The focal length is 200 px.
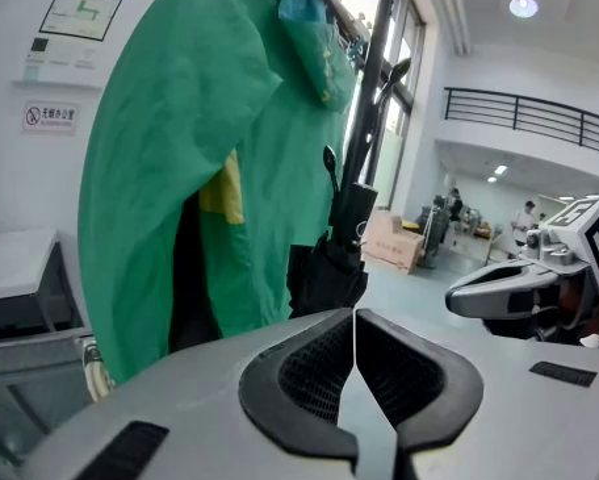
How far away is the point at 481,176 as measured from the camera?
10.995 ft

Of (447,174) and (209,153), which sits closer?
(209,153)

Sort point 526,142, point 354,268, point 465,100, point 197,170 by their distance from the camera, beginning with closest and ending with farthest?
point 197,170 → point 354,268 → point 526,142 → point 465,100

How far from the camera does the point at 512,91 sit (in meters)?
1.79

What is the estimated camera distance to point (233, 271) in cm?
25.9

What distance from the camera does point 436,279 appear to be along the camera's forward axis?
226.9 cm

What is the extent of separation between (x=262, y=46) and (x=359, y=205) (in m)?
0.22

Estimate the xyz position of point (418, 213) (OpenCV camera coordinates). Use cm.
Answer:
(228.9, -47.5, 336.0)

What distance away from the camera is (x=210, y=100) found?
5.62 inches

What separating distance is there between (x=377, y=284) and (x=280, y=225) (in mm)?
2063

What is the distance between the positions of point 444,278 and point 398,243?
86.9 centimetres

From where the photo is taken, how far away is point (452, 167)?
148.31 inches

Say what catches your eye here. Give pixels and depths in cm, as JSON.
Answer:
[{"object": "umbrella", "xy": [325, 276], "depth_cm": 25.1}]

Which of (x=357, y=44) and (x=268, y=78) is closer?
(x=268, y=78)

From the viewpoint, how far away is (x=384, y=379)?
0.259 feet

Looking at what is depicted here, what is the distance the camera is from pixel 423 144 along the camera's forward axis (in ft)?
9.13

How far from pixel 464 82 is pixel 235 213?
5.26 meters

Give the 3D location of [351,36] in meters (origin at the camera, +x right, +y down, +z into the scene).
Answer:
(0.084, -0.430, 0.282)
